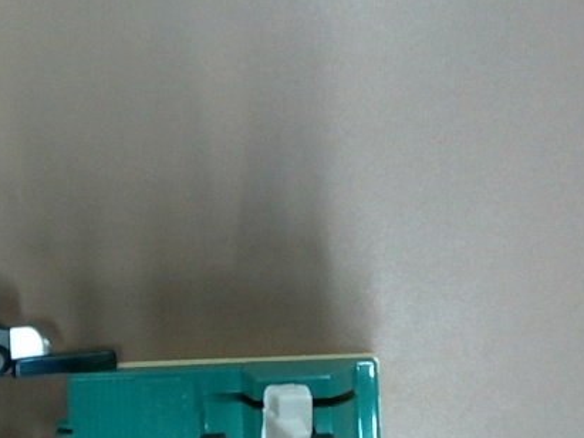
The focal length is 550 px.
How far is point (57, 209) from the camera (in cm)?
23.9
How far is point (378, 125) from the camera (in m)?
0.24
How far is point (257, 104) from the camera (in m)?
0.24
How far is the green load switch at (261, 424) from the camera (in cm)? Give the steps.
Real size ≈ 12.2 cm
Endpoints: (60, 431), (378, 420)
Size in pixels = √((378 − 60)² + (431 − 420)²) = 318 px
Distance from the camera = focal length × real size ÷ size in pixels = 550 × 12.2 ÷ 318 = 21.1 cm
